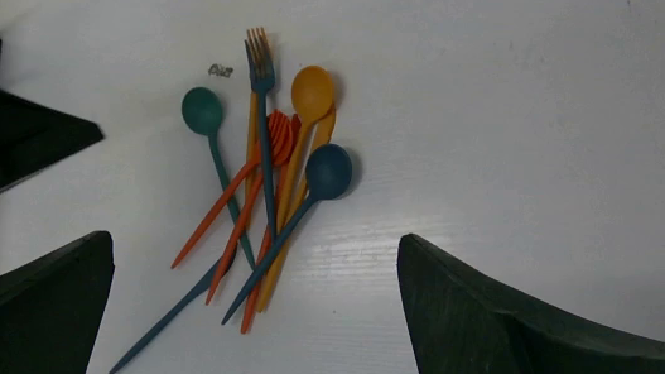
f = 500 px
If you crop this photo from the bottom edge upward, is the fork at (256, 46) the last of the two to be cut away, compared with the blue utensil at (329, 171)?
yes
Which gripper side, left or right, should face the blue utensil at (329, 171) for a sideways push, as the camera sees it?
right
